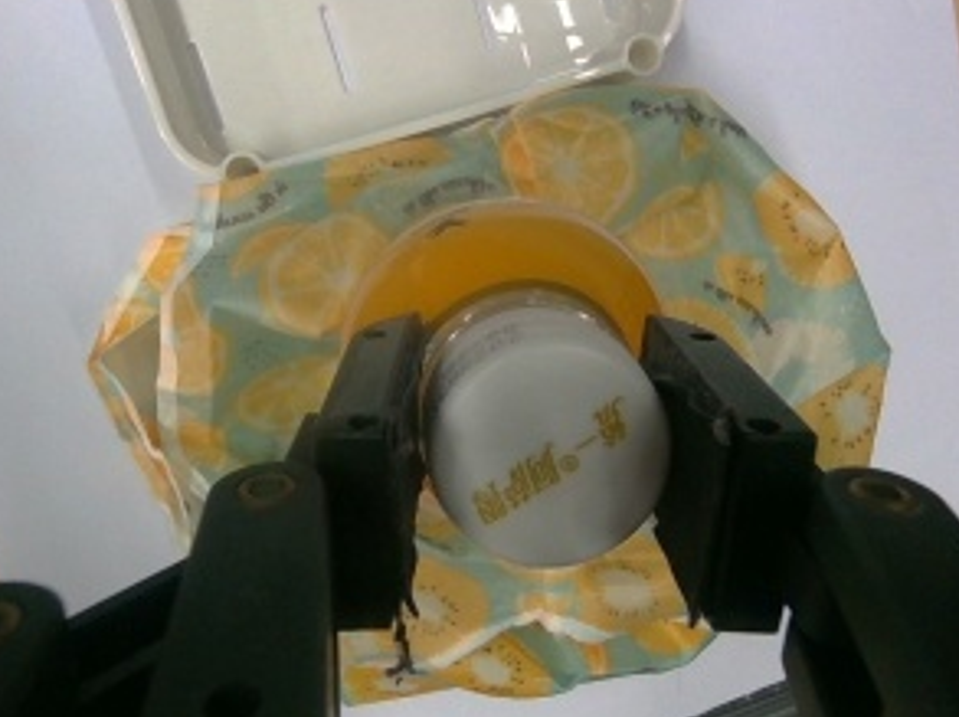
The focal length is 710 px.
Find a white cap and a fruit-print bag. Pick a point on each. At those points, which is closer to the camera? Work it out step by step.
White cap: pixel (544, 427), depth ~ 8.9 cm
Fruit-print bag: pixel (633, 155), depth ~ 25.3 cm
Depths: 8.9 < 25.3
Closer: white cap
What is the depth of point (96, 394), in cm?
30.3
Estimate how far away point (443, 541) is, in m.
0.257
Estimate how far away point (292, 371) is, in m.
0.290
